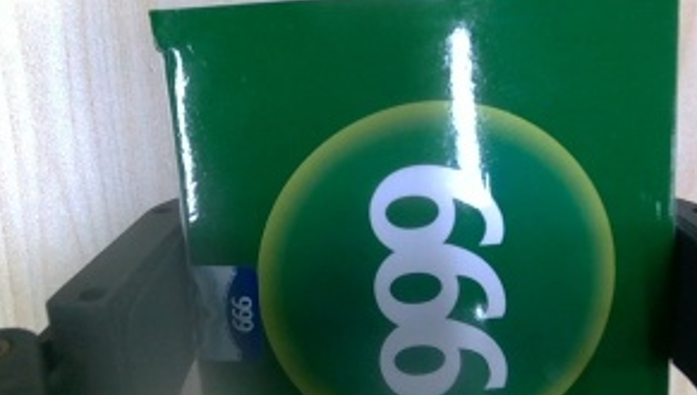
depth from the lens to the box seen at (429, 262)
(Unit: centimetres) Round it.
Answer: 8cm
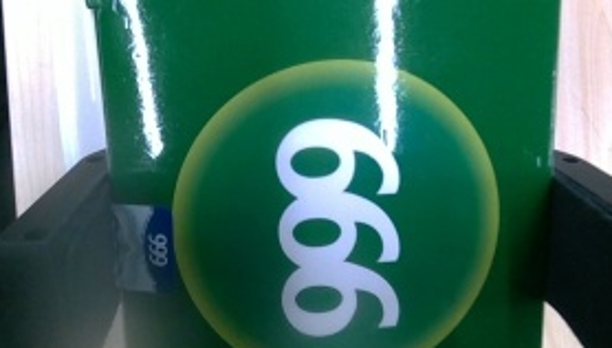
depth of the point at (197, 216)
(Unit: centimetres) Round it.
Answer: 8cm
